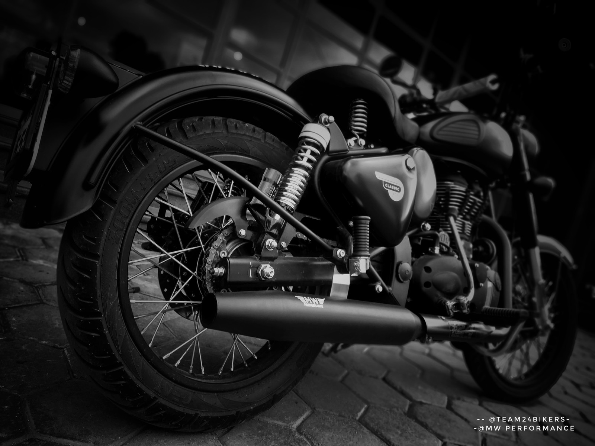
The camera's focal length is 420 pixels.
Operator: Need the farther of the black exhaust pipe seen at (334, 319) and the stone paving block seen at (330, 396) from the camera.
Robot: The stone paving block.
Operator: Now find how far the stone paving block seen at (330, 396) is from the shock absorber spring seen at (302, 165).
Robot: About 711 mm.
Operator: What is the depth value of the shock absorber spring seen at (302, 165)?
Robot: About 930 mm.
